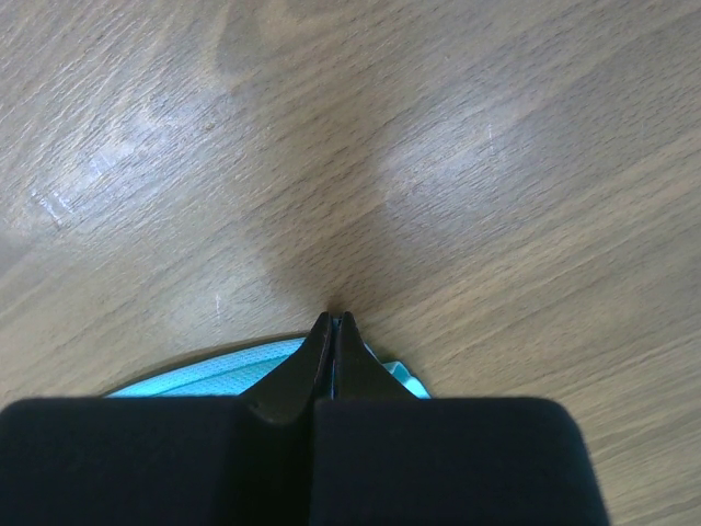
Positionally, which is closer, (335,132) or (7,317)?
(335,132)

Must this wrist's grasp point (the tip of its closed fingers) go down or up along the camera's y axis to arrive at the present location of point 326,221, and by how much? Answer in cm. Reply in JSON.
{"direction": "up", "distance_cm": 3.3}

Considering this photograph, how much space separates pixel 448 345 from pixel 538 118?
8.3 centimetres

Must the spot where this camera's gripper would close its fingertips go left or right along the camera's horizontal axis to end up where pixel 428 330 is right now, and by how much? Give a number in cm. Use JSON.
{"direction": "right", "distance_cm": 3.3}

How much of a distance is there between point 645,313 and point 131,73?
7.32 inches

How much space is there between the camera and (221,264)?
14.0 cm

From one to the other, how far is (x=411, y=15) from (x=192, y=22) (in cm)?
5.5

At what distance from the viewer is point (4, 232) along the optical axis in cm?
13.1

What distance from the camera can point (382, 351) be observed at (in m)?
0.161

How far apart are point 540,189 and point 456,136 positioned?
3.3 centimetres

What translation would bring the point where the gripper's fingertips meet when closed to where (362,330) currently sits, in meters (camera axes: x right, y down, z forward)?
(0.009, 0.004, 0.006)

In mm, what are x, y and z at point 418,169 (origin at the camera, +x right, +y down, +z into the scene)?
(19, -28, 127)

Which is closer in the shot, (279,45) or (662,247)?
(279,45)

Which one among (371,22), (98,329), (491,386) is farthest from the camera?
(491,386)

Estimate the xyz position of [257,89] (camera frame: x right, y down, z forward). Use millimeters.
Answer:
(-26, -47, 115)

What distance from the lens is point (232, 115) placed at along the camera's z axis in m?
0.118

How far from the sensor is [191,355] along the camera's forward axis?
0.157 metres

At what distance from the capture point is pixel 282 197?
130 millimetres

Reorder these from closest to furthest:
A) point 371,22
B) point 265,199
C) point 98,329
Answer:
point 371,22 → point 265,199 → point 98,329

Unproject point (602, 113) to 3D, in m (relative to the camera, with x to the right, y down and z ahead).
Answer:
(0.071, -0.043, 0.122)

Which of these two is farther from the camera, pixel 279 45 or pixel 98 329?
pixel 98 329

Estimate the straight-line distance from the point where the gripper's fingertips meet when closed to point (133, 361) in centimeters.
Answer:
7.7

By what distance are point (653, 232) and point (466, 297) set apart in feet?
0.213

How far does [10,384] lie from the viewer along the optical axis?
6.31 inches

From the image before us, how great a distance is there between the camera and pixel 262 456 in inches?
1.83

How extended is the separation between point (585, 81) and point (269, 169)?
92mm

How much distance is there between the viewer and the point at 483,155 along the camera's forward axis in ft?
0.414
